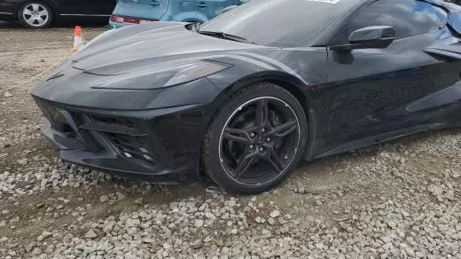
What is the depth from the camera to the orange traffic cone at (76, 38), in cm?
671.1
